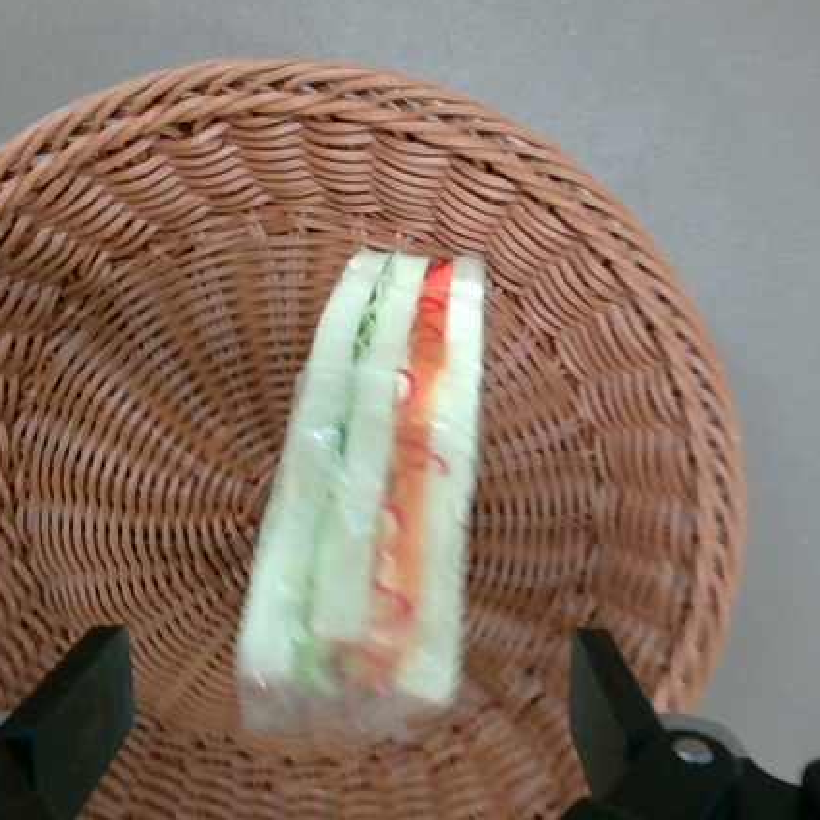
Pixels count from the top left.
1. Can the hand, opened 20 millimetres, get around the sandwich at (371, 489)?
No.
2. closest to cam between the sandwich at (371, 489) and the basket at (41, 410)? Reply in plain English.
The sandwich is the nearer one.
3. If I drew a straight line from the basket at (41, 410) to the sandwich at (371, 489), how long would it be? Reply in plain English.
roughly 152 millimetres
